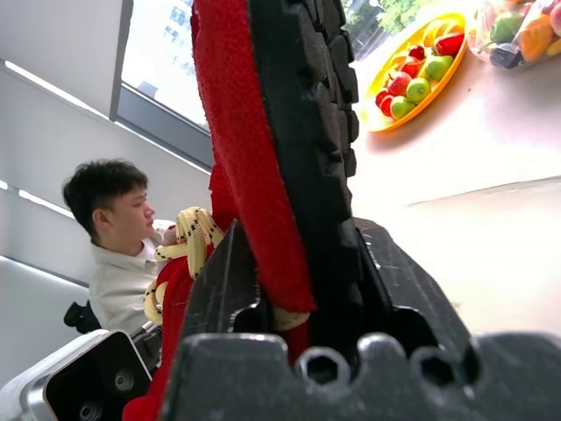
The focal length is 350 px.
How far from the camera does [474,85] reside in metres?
0.405

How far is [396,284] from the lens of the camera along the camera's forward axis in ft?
0.208

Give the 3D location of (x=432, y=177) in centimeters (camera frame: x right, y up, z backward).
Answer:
(17.8, 3.7, -39.3)

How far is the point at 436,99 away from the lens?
0.456 meters

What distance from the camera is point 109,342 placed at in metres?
0.163

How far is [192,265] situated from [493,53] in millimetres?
400

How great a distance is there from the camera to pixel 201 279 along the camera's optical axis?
67mm

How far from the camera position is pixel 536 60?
32.8 cm

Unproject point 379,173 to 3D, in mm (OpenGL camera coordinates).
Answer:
(146, 52, -492)

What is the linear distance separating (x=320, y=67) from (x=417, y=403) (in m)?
0.056

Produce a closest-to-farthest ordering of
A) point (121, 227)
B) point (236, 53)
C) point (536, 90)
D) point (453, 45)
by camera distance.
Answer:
1. point (236, 53)
2. point (536, 90)
3. point (453, 45)
4. point (121, 227)

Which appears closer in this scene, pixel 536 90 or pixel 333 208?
pixel 333 208

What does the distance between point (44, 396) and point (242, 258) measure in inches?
4.74

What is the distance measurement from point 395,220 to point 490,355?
0.382 meters

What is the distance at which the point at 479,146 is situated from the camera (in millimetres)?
355

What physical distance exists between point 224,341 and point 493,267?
293mm

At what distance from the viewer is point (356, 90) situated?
11.4 centimetres

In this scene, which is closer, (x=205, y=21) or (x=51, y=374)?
(x=205, y=21)

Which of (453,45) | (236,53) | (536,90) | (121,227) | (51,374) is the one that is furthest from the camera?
(121,227)

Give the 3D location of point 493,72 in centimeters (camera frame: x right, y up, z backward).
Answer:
(24.4, 15.5, -38.5)

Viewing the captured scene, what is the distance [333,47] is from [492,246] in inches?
10.57

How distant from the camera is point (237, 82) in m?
0.061

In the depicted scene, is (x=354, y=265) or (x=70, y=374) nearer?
(x=354, y=265)
